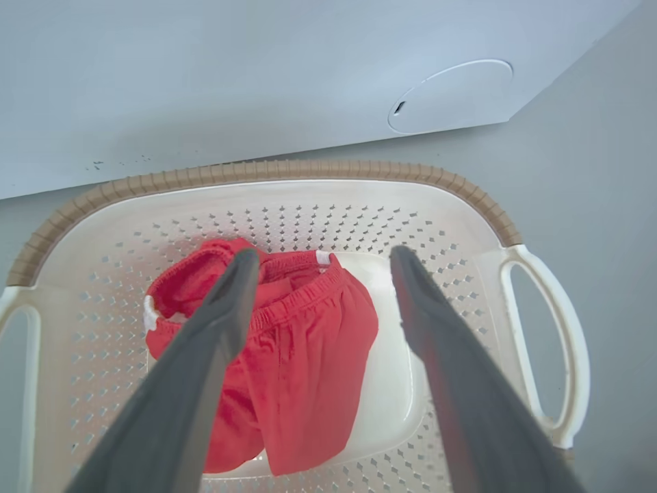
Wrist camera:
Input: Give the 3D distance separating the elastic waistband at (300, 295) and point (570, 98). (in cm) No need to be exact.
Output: about 46cm
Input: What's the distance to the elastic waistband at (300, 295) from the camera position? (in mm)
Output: about 281mm
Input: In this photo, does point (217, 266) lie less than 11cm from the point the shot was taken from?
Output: no
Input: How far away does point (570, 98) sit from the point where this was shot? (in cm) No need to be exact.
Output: about 45cm
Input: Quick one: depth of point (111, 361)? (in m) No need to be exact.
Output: about 0.24m
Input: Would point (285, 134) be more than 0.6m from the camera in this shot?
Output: no
